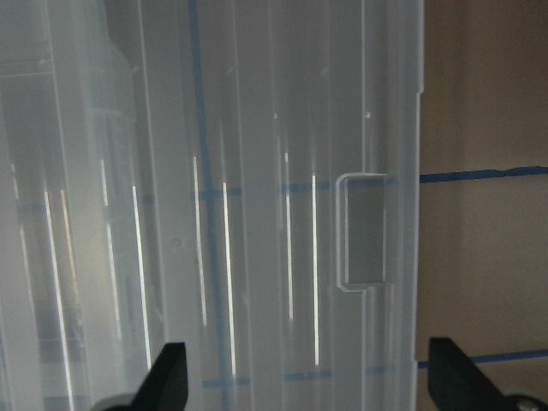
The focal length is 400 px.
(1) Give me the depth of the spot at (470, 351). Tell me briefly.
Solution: The range from the camera to the spot at (470, 351) is 512 mm.
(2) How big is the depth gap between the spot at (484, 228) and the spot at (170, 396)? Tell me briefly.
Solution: Measured from the camera, the spot at (484, 228) sits behind the spot at (170, 396) by 358 mm.
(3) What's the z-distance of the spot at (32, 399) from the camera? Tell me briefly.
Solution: The spot at (32, 399) sits 432 mm from the camera.
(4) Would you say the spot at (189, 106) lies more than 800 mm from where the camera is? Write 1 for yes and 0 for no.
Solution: 0
